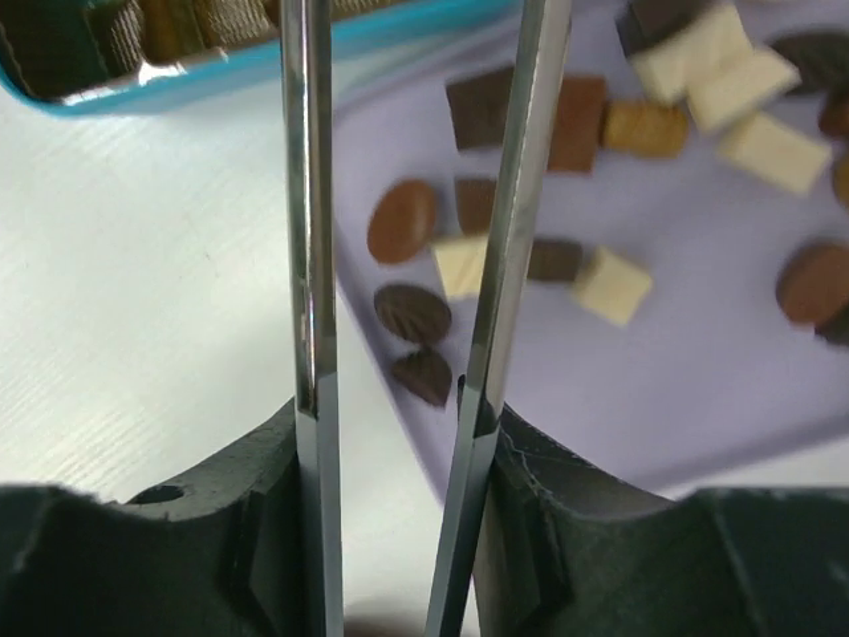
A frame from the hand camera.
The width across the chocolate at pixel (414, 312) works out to 0.9 inches.
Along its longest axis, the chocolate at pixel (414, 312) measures 1.4 inches.
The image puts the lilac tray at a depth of 10.5 inches.
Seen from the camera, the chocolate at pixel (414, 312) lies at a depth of 9.7 inches.
